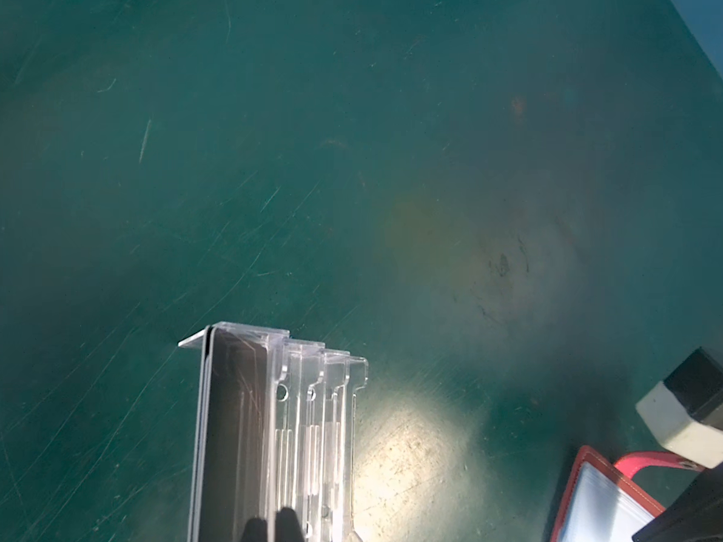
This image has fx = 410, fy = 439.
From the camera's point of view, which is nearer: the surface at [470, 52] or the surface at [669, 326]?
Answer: the surface at [470, 52]
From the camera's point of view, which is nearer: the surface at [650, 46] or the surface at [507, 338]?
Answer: the surface at [507, 338]
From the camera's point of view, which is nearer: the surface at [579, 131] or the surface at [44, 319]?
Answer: the surface at [44, 319]
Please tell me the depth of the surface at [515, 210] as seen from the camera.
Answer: 335mm
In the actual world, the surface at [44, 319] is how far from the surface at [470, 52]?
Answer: 332mm
